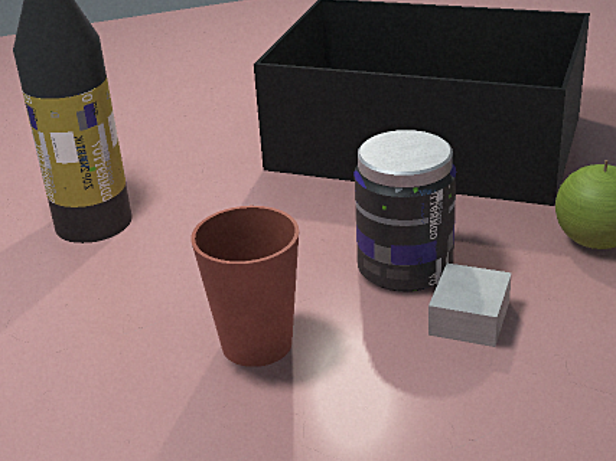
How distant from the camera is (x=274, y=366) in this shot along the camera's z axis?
73.4cm

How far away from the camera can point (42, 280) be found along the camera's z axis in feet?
2.796

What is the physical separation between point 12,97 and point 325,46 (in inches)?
16.19

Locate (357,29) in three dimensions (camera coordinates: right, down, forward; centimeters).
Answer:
(5.6, -23.2, 109.8)

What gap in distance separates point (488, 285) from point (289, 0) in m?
0.829

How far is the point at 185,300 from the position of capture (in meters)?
0.814

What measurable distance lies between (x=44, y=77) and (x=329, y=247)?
0.293 metres

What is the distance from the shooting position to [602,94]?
1114 millimetres

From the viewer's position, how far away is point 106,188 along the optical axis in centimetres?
88.2

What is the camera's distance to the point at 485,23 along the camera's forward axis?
1.043 metres

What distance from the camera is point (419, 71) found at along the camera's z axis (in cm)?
109.9

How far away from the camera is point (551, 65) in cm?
104.2

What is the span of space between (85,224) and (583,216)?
1.474ft

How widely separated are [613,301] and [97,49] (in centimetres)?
48.7

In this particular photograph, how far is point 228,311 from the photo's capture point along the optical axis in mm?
703

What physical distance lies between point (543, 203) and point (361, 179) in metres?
0.229

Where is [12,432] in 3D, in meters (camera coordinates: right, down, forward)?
(-0.215, 0.147, 0.687)

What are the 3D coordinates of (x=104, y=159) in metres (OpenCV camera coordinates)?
(-0.187, -0.066, 0.869)
